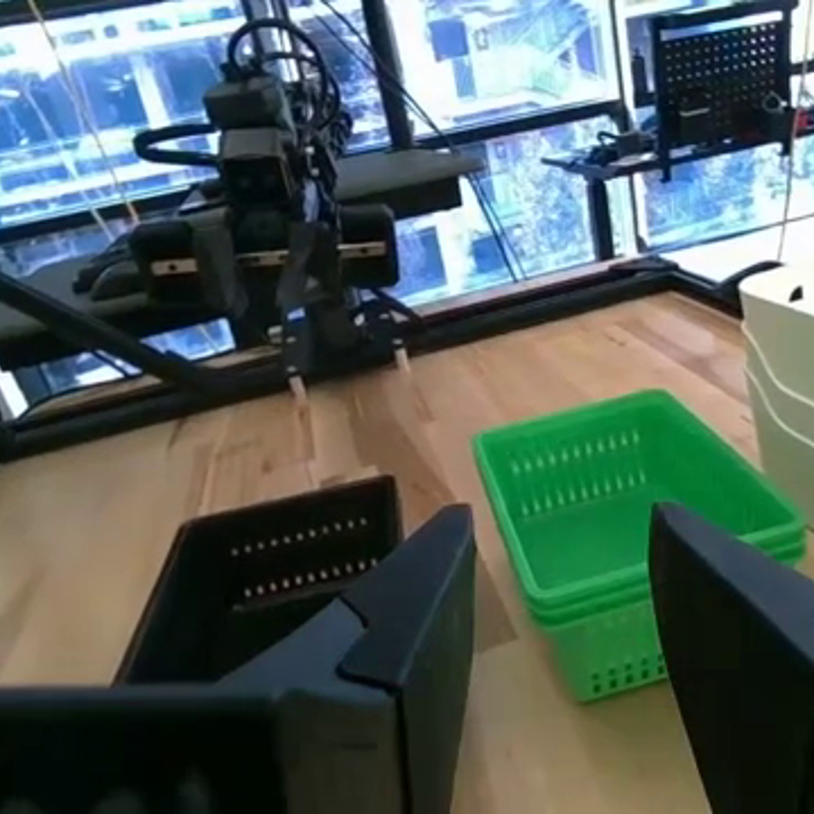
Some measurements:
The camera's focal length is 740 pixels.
* **end effector approach offset of the green basket at <579, 466> (inches):** 12.1
* **the black basket at <267, 557> position wrt fingertips (inches):** 5.4 left, then 6.4 down, then 10.0 forward
* **the green basket at <579, 466> left-right relation to gripper:** right
